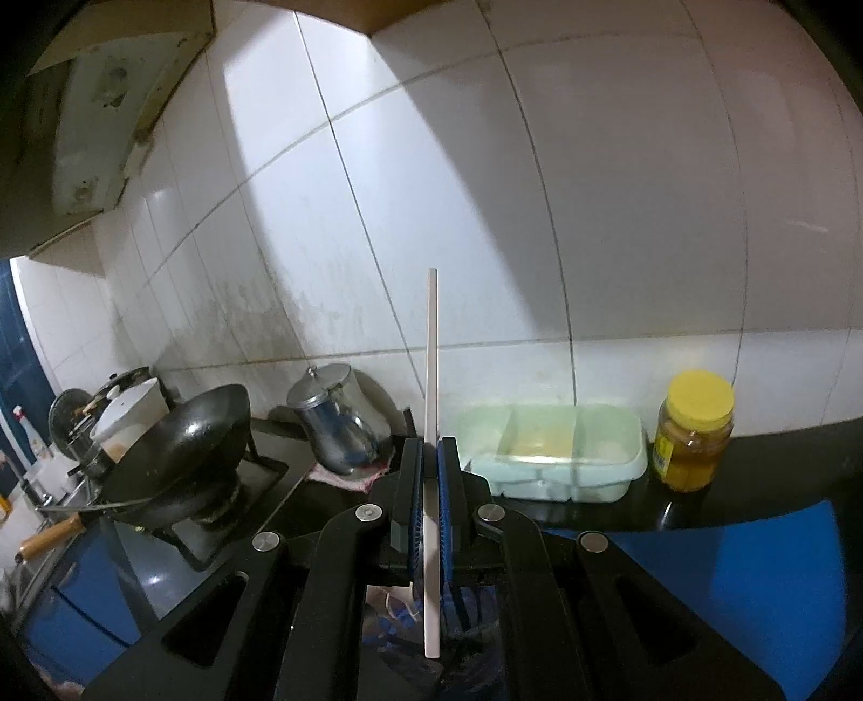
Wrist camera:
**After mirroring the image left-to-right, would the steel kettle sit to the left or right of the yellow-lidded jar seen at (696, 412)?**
right

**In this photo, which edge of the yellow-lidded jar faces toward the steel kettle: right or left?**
left

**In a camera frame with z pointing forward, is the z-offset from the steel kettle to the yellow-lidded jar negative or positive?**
negative

